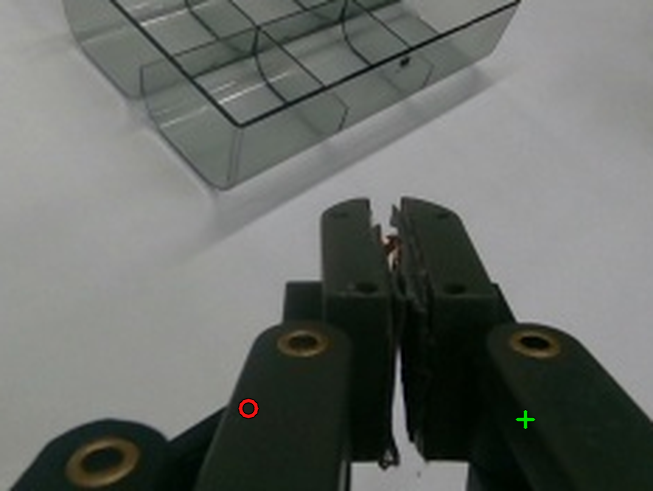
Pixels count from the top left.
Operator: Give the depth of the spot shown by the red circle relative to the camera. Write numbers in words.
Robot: Seven centimetres.
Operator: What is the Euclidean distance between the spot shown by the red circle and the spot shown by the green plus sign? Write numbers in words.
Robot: Three centimetres.
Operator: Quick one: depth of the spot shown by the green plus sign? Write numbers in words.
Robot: Six centimetres.
